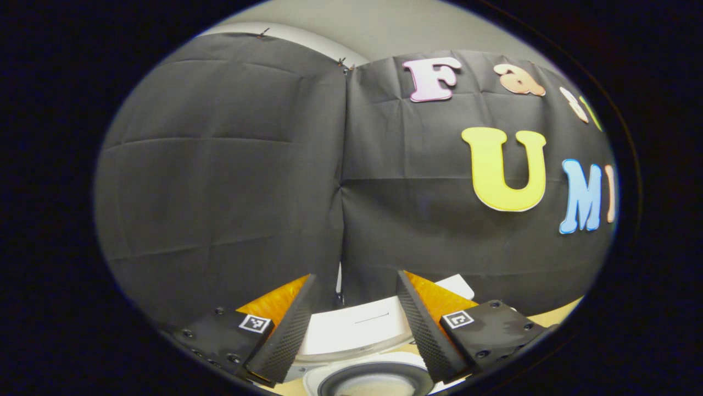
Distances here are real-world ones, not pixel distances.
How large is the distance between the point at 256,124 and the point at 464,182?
0.78 m

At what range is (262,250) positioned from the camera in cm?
56.5

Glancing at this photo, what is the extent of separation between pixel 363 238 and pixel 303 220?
27.0cm

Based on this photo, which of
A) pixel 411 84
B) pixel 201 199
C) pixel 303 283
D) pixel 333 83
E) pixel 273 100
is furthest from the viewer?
pixel 333 83

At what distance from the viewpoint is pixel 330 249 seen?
2.637 feet

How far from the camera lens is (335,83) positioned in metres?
0.79

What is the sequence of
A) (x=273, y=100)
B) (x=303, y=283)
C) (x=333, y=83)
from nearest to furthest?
(x=303, y=283) < (x=273, y=100) < (x=333, y=83)

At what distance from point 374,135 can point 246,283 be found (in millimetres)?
880

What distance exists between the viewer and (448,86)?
51.6 centimetres

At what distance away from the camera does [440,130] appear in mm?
559

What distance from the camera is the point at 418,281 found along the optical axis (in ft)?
0.41

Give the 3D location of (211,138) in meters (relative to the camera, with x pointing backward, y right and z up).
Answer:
(-0.399, -0.462, 0.230)

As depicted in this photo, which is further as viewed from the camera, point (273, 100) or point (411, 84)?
point (411, 84)

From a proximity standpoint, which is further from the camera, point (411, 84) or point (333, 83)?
point (333, 83)

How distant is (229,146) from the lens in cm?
46.0

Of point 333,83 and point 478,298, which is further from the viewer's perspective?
point 333,83

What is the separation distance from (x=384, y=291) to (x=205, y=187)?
32.67 inches

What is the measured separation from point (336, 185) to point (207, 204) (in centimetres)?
57.2

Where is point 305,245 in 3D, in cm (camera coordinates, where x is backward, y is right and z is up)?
(-70.3, -19.9, -21.8)

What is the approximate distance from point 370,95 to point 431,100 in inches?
13.18

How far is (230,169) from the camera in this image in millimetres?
475

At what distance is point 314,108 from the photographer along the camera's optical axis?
0.71 m

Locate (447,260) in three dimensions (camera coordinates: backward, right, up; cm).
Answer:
(-53.0, 34.3, -24.5)
